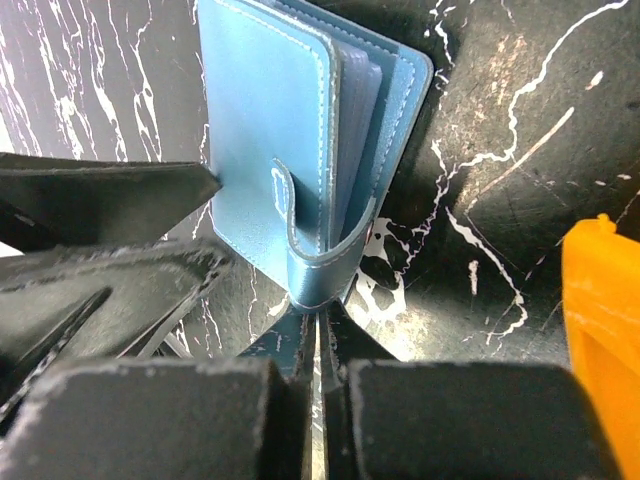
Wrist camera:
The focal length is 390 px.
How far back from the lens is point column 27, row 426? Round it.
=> 0.03 m from the camera.
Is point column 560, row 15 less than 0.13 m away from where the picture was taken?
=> Yep.
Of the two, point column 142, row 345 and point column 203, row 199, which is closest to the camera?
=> It looks like point column 142, row 345 is nearer.
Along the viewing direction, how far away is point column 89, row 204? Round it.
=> The depth is 0.15 m.
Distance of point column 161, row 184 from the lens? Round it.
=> That's 0.15 m.
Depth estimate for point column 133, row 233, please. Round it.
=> About 0.16 m.
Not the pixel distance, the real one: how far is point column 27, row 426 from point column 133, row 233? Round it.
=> Estimated: 0.14 m.
